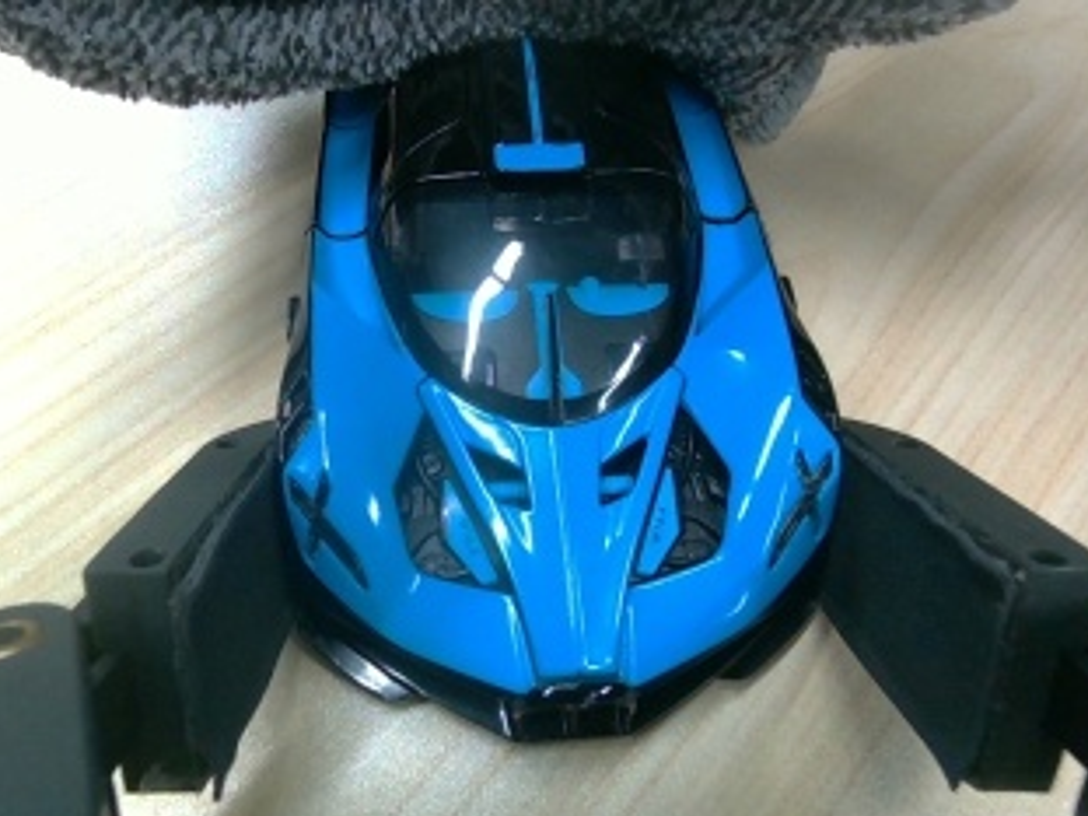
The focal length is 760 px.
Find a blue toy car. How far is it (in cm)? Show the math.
Position in the image: (557, 411)
Edges: (280, 403), (822, 376)
Span in pixels = √((822 − 280)² + (403 − 376)²) = 543 px
Physical span ≈ 6.0 cm
Depth = focal length × physical span ÷ span in pixels = 760 × 6.0 ÷ 543 = 8.4 cm
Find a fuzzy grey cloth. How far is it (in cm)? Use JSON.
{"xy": [169, 50], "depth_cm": 9.0}
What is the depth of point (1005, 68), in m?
0.164
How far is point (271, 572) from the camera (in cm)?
8.0
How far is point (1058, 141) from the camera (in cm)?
15.2
